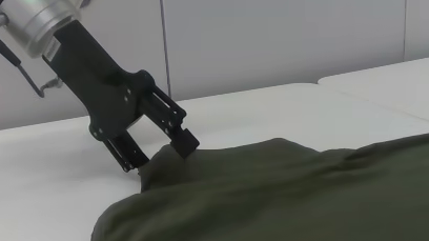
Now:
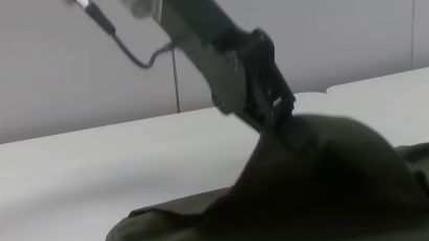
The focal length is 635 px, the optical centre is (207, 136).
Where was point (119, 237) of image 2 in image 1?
[108, 224]
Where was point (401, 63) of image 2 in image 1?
[392, 55]
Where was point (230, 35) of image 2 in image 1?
moved
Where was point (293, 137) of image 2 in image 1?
moved
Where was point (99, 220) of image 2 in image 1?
[88, 207]
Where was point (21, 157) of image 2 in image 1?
[11, 142]
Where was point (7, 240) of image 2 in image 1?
out of view
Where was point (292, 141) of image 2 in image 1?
moved
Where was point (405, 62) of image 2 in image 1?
[396, 54]
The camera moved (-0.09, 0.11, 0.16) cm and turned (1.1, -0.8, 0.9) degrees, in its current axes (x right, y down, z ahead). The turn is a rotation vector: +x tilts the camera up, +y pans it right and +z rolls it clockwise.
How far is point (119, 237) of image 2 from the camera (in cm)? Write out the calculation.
In image 1: (108, 224)
Lens distortion: small
With the camera's turn undone = (108, 224) rotated by (-1.1, 0.8, -0.9) degrees = (118, 238)
Disparity in x = 118 - 119 = -1 px, too small to triangulate
Estimated depth ≈ 46.8 cm
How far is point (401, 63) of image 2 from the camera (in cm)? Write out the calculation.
In image 1: (392, 55)
Lens distortion: small
With the camera's turn undone = (392, 55) rotated by (-1.1, 0.8, -0.9) degrees = (400, 64)
Disparity in x = 400 - 401 = -1 px, too small to triangulate
Estimated depth ≈ 99.9 cm
